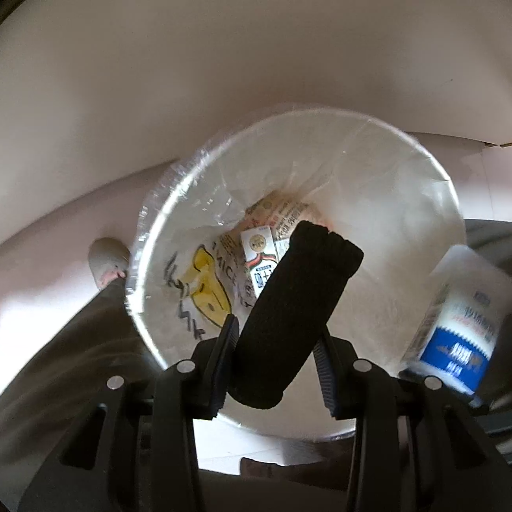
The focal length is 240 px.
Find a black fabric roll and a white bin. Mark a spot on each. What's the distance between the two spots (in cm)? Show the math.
Black fabric roll: at (297, 311), depth: about 9.0 cm
White bin: at (423, 189), depth: about 17.0 cm
Offset across the image: about 14.1 cm
Depth offset = 17.0 - 9.0 = 8.0 cm
Total distance = sqrt(offset across the image^2 + depth offset^2) = sqrt(14.1^2 + 8.0^2) = 16.2 cm
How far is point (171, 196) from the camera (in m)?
0.117
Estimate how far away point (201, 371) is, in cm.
7.4
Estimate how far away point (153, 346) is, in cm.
13.2
